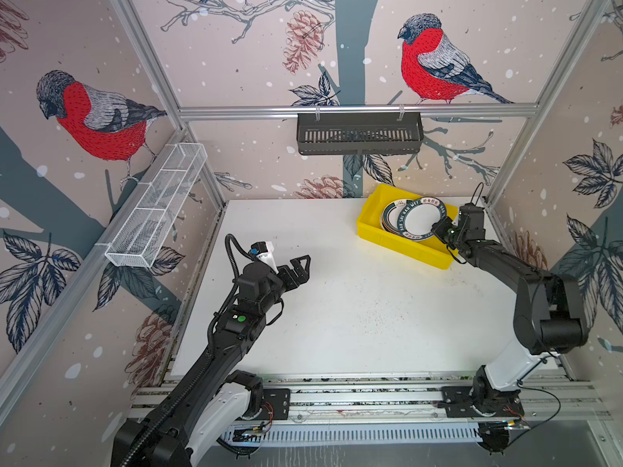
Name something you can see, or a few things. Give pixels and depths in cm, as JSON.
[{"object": "white wire mesh shelf", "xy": [134, 236], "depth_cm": 72.7}, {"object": "aluminium mounting rail", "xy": [331, 400], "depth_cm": 76.3}, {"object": "left black corrugated cable", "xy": [193, 376], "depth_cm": 47.1}]
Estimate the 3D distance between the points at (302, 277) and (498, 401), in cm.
56.1
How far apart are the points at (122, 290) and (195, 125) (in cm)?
60.0
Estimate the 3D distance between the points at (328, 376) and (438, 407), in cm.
30.2
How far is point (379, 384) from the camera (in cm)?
78.9
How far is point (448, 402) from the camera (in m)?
0.739
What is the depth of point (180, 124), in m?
0.978
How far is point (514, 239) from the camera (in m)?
1.121
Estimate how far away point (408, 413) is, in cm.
73.3
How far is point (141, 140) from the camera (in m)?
0.824
